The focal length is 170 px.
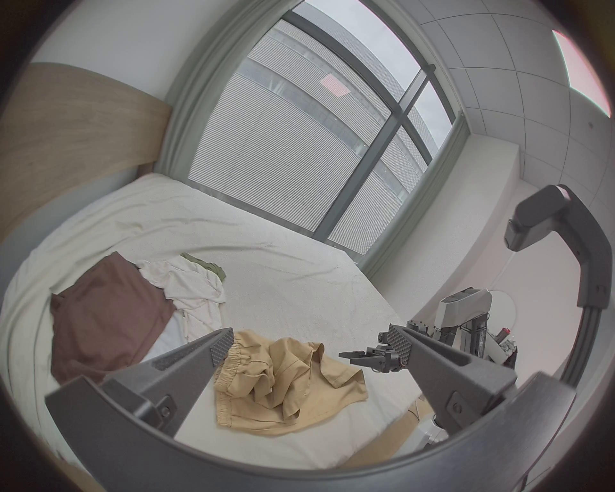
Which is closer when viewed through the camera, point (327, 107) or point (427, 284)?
point (327, 107)

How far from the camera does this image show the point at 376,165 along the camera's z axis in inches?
59.55

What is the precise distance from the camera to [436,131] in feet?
4.941

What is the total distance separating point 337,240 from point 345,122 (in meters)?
1.204

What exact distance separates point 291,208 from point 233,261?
99.5 cm

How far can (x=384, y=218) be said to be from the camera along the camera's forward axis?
6.259ft

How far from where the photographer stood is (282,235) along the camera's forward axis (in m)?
1.241

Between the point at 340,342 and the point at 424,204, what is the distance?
81.10 inches

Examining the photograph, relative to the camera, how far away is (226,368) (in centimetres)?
26.1

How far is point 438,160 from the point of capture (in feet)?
5.155

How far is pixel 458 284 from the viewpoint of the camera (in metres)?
1.772

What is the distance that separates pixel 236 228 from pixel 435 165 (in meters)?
2.270

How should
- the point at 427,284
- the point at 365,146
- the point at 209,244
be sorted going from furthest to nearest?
1. the point at 427,284
2. the point at 365,146
3. the point at 209,244

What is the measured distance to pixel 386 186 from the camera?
1672 millimetres

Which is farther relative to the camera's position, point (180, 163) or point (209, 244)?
point (180, 163)

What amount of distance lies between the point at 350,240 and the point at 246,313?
5.250 feet

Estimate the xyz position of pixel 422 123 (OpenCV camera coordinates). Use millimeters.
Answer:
(1346, -1447, 1414)

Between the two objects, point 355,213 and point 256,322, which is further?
point 355,213

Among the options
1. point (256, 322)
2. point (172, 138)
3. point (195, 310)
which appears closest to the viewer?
point (195, 310)

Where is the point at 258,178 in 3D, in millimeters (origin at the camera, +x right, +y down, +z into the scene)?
(-410, -568, 1293)

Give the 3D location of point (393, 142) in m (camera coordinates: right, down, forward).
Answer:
(0.904, -1.092, 1.447)

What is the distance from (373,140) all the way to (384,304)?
1.573 m

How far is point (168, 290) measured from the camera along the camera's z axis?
34.4 centimetres
